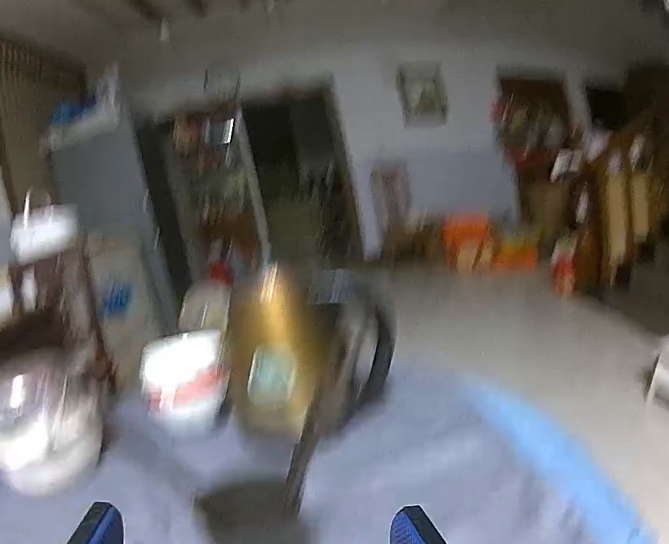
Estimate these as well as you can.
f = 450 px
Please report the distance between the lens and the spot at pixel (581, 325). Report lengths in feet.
8 feet.
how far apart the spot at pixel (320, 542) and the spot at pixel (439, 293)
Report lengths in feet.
10 feet.
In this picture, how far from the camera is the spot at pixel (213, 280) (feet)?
14 feet.
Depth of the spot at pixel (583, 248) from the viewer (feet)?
9 feet.
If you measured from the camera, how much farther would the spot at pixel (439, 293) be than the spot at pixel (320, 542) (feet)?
10 feet.
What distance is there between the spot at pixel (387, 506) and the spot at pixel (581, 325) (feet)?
8 feet.
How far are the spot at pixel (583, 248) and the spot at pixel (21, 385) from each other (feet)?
11 feet.
